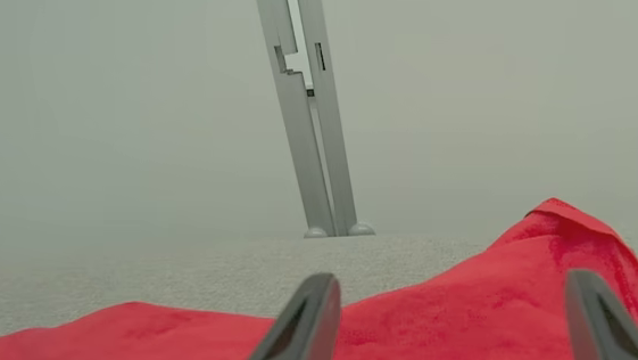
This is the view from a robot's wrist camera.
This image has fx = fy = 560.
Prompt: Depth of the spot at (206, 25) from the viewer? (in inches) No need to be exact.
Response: approx. 32 inches

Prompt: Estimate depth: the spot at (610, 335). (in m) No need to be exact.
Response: approx. 0.08 meters

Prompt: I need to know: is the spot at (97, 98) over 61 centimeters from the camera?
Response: yes

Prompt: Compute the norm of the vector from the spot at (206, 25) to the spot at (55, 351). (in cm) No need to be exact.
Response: approx. 56 centimeters

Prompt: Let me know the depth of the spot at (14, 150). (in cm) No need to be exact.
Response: approx. 94 centimeters

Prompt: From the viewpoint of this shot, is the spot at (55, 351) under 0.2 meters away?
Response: no

